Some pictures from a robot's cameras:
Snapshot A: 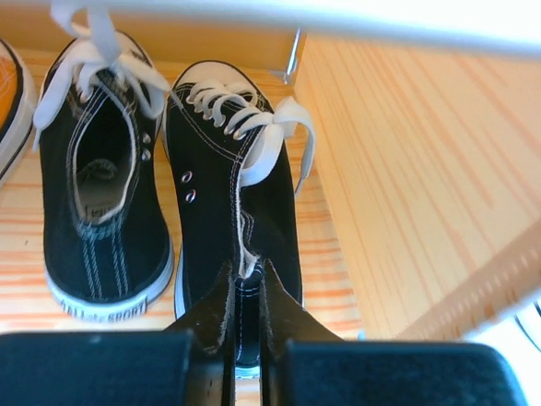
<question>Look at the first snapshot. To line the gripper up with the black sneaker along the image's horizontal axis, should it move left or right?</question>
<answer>left</answer>
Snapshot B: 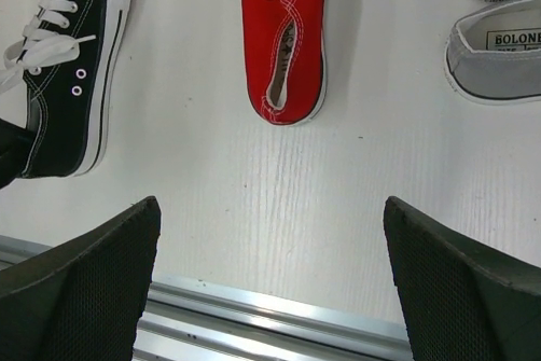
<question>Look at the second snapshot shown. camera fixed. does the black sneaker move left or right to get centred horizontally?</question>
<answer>right</answer>
